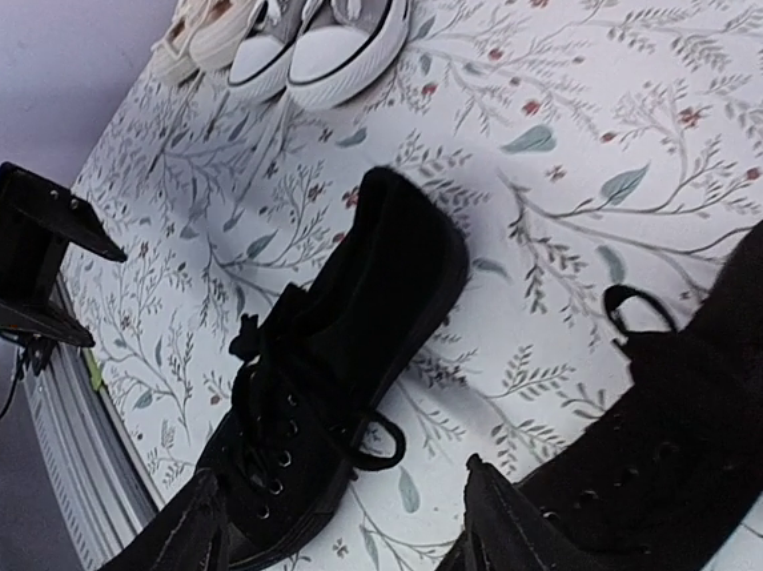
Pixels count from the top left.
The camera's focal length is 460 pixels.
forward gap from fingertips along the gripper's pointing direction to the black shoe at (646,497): 5 millimeters
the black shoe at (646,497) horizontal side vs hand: right
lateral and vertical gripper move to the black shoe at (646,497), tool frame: right: 100 millimeters and down: 32 millimeters
